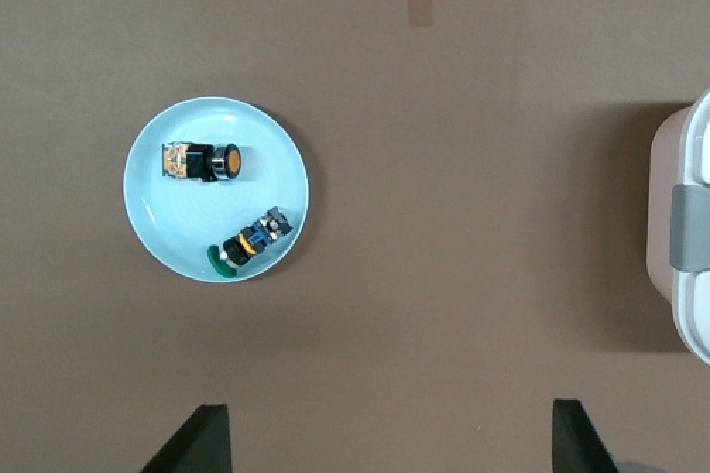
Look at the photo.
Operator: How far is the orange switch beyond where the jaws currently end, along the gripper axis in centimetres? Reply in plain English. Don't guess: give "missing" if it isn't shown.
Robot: Something like 36.7cm.
